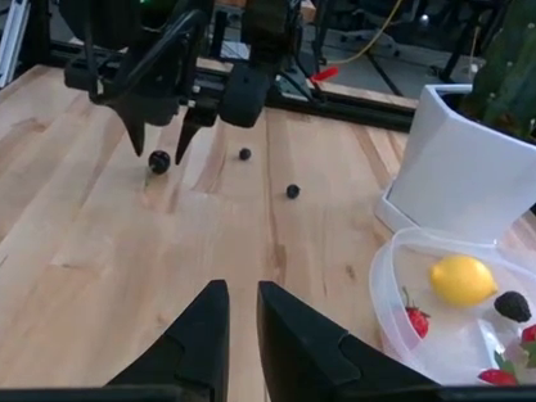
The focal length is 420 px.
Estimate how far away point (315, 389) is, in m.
0.069
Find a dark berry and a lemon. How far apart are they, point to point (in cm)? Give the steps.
Dark berry: pixel (510, 303), depth ≈ 35.8 cm
Lemon: pixel (464, 285), depth ≈ 35.1 cm
Offset in the image plane ≈ 4.7 cm
Depth offset = 35.8 − 35.1 = 0.7 cm
Straight-line distance = √(offset in the image plane² + depth offset²) = √(4.7² + 0.7²) = 4.8 cm
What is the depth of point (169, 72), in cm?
32.6
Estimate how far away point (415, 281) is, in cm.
38.6
